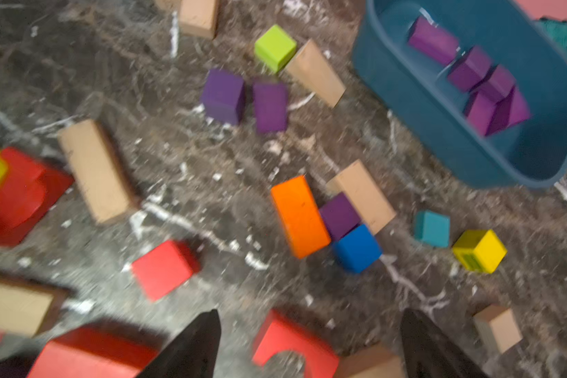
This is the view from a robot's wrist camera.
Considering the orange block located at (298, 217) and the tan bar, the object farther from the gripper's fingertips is the tan bar.
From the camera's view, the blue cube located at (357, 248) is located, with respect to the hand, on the right.
